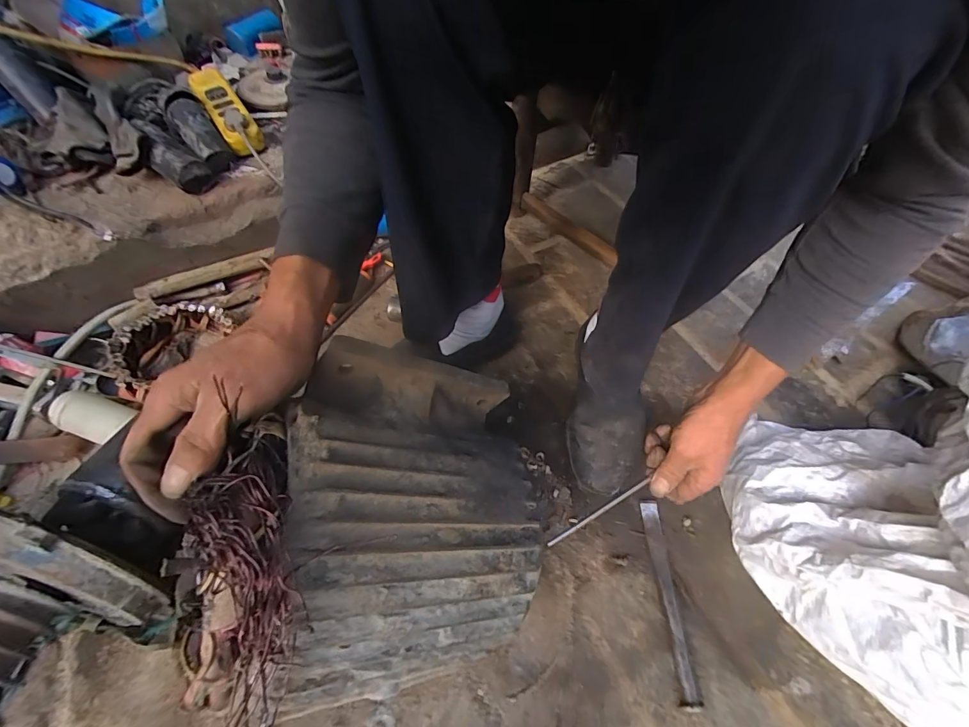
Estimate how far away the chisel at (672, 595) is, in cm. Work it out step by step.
Edge pixels: (648, 499), (692, 709)
Real size ≈ 23.5 cm
Apparent size = √((692 − 648)² + (709 − 499)²) = 215 px
Focal length ≈ 420 px
Distance from the camera = focal length × real size ÷ apparent size = 420 × 23.5 ÷ 215 = 45.9 cm
